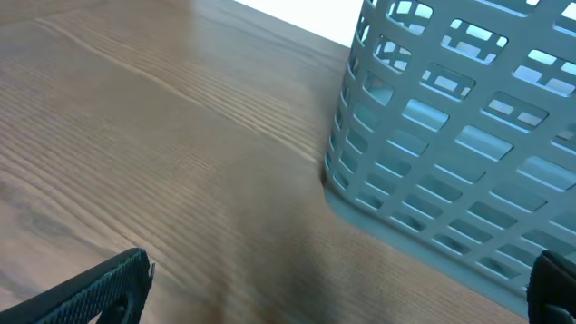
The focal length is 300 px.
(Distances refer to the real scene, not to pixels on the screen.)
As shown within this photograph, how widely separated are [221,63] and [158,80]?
0.324 ft

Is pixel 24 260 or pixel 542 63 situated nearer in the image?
pixel 24 260

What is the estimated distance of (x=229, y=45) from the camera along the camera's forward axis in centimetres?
48.0

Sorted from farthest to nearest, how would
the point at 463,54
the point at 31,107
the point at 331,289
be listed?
1. the point at 31,107
2. the point at 331,289
3. the point at 463,54

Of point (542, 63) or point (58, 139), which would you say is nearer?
point (58, 139)

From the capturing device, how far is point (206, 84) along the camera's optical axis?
1.282ft

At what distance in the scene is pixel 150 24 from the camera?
471 mm

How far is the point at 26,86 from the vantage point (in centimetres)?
31.7

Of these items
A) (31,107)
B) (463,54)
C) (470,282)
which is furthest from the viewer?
(31,107)

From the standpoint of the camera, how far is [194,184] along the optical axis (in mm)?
277

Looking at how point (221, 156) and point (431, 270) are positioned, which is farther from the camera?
point (221, 156)

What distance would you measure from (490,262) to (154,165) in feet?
1.008

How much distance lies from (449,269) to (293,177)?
0.752 ft

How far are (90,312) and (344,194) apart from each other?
0.219 meters

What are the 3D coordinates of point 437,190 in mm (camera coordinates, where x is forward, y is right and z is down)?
(219, 112, 21)

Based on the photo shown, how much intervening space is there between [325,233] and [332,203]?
35 millimetres

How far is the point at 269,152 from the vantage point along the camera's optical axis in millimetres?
328

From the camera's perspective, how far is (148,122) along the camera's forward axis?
1.050ft

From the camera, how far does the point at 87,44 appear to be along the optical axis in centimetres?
39.7

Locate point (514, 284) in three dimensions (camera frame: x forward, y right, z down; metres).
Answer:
(0.234, 0.183, 0.099)

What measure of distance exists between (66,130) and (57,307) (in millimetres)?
290

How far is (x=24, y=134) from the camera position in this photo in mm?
274

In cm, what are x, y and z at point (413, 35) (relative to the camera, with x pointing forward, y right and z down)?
(15.3, 6.5, -6.6)
